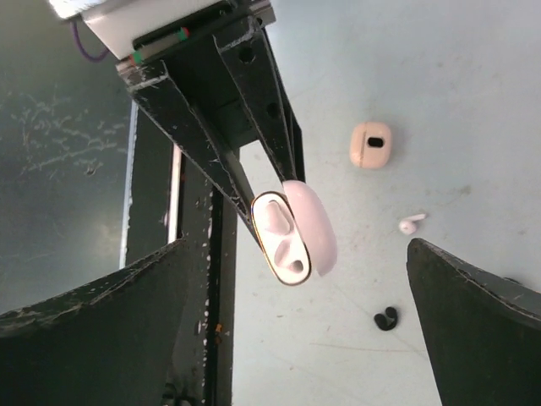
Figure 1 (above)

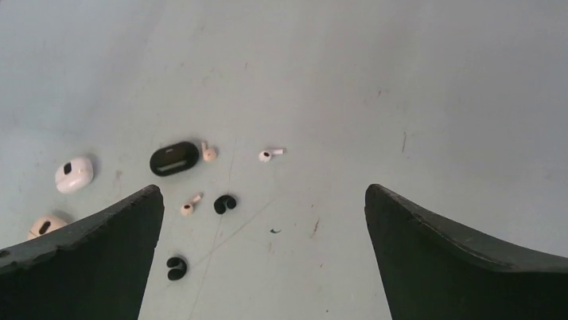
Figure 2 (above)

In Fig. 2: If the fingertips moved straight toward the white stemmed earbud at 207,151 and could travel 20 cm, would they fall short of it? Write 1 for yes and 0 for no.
1
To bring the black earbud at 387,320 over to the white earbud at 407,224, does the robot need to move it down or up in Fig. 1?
up
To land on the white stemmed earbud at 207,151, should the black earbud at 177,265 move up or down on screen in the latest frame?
up
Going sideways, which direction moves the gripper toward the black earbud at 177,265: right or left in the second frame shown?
left
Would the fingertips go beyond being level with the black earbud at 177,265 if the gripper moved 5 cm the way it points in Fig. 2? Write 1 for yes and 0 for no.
0
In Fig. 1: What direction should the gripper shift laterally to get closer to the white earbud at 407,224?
right
